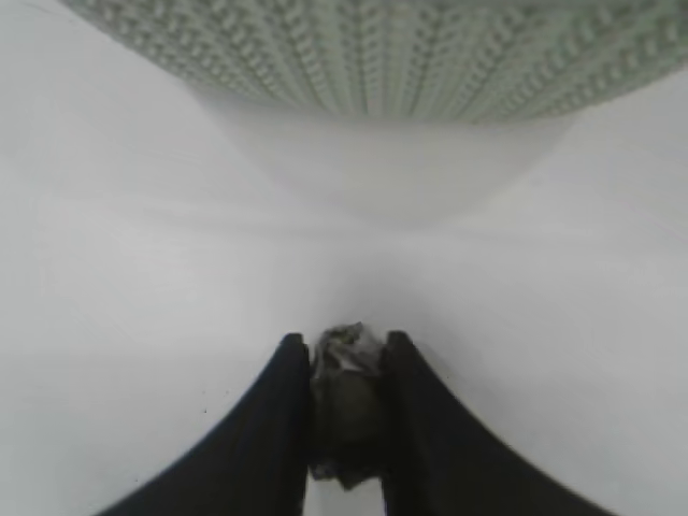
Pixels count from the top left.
[request] distance camera the basket at (430, 55)
Tell me briefly.
[reply] The depth of the basket at (430, 55) is 0.084 meters.
[request] How far is point (260, 343) from where the picture was taken? Tell me briefly.
[reply] Looking through the camera, point (260, 343) is about 0.133 meters away.
[request] Which lies at a shorter distance from the camera: point (285, 112) or point (597, 42)? Tell me briefly.
[reply] Between point (285, 112) and point (597, 42), the one more in the foreground is point (597, 42).
[request] Compute the norm of the vector from the basket at (430, 55) to point (14, 28). Tell me briefly.
[reply] The distance from the basket at (430, 55) to point (14, 28) is 0.133 meters.
[request] Estimate, in the real 3D scene, the distance from point (597, 42) to point (260, 343). Tell me briefly.
[reply] The distance of point (597, 42) from point (260, 343) is about 0.098 meters.
[request] Between point (270, 424) and point (660, 206), which is further from where the shot was taken? Tell me briefly.
[reply] Measured from the camera, the farther of point (660, 206) and point (270, 424) is point (660, 206).
